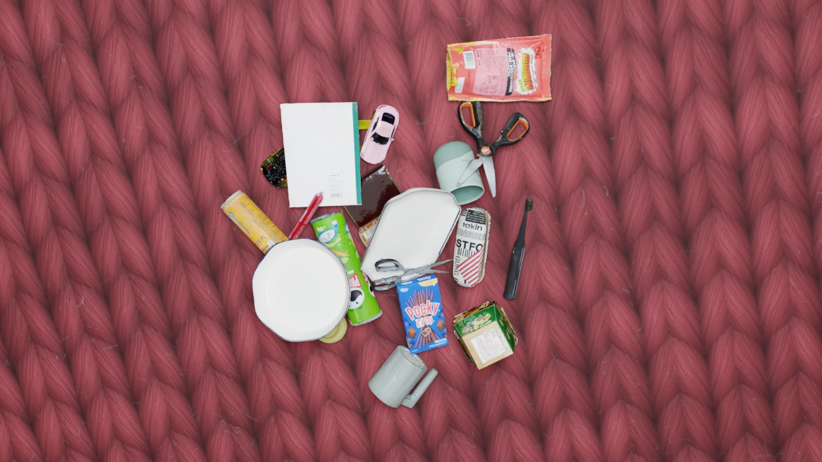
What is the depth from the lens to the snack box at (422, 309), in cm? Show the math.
Edges: (416, 278), (429, 349)
Real size across the line of sight ≈ 15.3 cm
Size in the image = √((429 − 416)² + (349 − 278)²) = 72 px
Focal length ≈ 590 px
Distance = focal length × real size ÷ size in the image = 590 × 15.3 ÷ 72 = 125.4 cm
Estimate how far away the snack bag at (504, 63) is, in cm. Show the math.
Edges: (446, 67), (550, 67)
Real size across the line of sight ≈ 20.5 cm
Size in the image = 550 − 446 = 104 px
Distance = focal length × real size ÷ size in the image = 590 × 20.5 ÷ 104 = 116.3 cm
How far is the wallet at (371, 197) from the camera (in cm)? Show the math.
Edges: (347, 213), (393, 178)
Real size across the line of sight ≈ 11.9 cm
Size in the image = √((393 − 347)² + (213 − 178)²) = 58 px
Distance = focal length × real size ÷ size in the image = 590 × 11.9 ÷ 58 = 121.1 cm
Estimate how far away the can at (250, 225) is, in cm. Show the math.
Edges: (228, 197), (274, 245)
Real size across the line of sight ≈ 13.8 cm
Size in the image = √((274 − 228)² + (245 − 197)²) = 66 px
Distance = focal length × real size ÷ size in the image = 590 × 13.8 ÷ 66 = 123.4 cm
